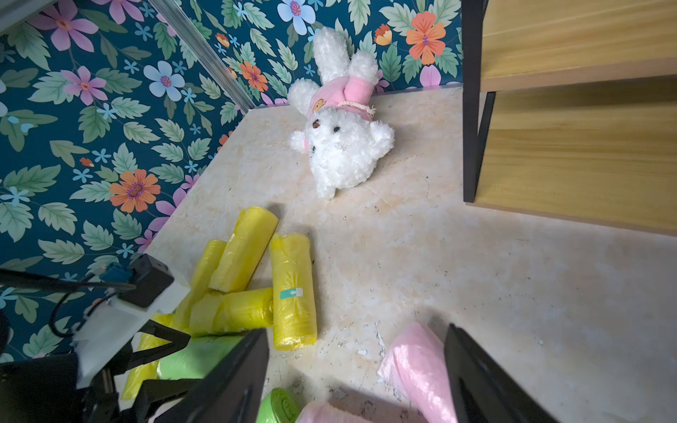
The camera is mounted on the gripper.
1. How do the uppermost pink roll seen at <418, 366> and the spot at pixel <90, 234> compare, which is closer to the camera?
uppermost pink roll seen at <418, 366>
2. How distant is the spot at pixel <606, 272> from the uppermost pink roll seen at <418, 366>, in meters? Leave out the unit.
0.199
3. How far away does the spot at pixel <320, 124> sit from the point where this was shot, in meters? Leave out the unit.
0.347
